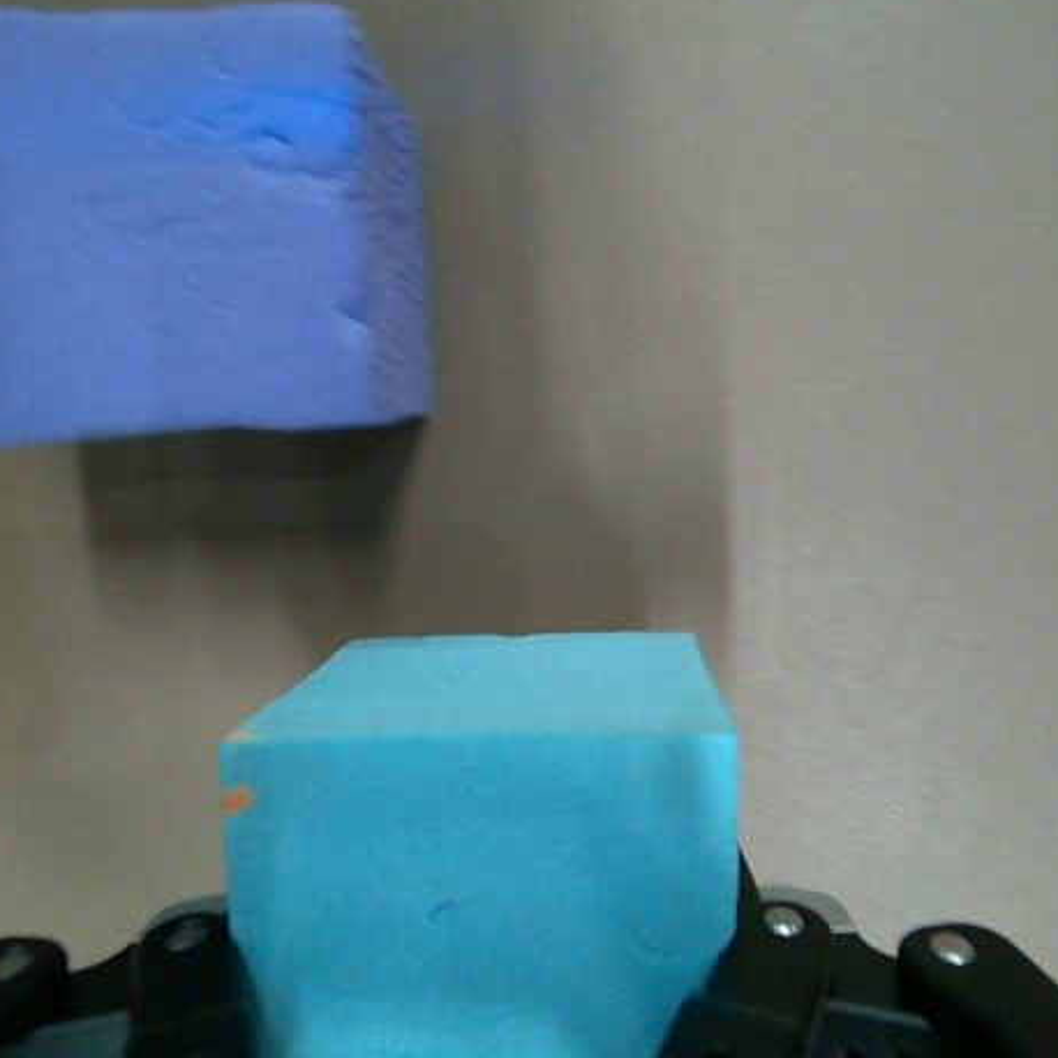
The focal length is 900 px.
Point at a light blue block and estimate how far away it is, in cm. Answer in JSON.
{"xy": [486, 839], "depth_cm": 9.7}
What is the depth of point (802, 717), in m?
0.19
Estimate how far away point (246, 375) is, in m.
0.12
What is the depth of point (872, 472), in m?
0.18
